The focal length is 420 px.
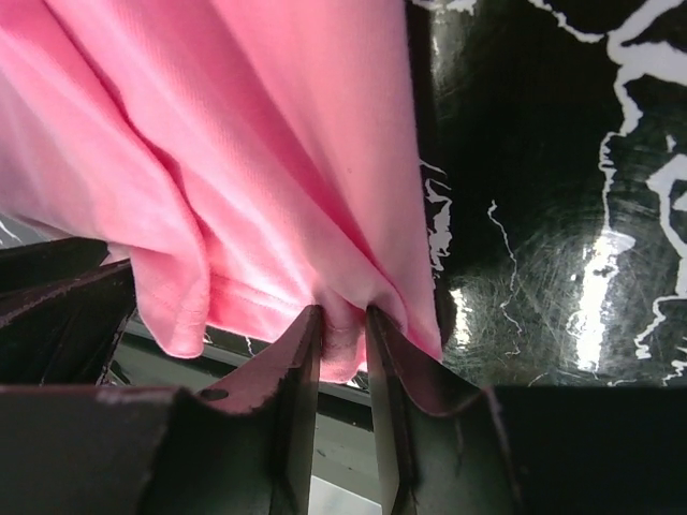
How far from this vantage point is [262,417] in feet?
0.207

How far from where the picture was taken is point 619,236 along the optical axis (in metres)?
0.091

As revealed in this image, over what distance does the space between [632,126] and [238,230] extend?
4.29 inches

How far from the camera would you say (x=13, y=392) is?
3.5cm

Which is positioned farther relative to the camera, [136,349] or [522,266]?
[136,349]

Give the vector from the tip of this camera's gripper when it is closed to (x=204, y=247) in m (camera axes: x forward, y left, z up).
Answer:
(0.004, 0.051, 0.025)

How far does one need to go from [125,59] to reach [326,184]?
0.205 ft

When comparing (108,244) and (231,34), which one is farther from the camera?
(108,244)

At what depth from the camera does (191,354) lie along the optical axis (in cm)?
19.7

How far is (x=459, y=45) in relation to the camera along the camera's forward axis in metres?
0.079

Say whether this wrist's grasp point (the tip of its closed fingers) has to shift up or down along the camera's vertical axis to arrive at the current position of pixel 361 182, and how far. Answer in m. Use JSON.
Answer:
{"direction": "up", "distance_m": 0.040}

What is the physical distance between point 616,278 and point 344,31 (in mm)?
83

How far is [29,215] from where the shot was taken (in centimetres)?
18.6

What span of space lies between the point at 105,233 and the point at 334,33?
0.453 feet

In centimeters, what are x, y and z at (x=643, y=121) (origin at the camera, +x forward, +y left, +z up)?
(7.4, -5.3, 2.5)

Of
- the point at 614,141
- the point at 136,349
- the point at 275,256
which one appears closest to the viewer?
the point at 614,141

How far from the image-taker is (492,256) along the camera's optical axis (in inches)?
4.33

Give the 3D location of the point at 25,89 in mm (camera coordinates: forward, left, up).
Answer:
(129, 100, 54)

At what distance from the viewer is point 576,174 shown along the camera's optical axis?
86 mm

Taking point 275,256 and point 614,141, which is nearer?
point 614,141

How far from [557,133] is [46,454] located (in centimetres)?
9.1

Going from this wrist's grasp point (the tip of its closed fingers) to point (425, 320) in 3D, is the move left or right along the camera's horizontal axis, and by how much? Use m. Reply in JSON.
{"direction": "right", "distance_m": 0.027}

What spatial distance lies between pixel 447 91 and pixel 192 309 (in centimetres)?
13.7

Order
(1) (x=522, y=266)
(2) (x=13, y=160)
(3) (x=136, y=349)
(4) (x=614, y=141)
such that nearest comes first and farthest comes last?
(4) (x=614, y=141)
(1) (x=522, y=266)
(2) (x=13, y=160)
(3) (x=136, y=349)

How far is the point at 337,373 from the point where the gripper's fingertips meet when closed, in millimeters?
29

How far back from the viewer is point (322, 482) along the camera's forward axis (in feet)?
1.122

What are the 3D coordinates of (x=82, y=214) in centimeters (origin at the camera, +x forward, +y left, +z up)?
(17.0, 10.9, 2.0)
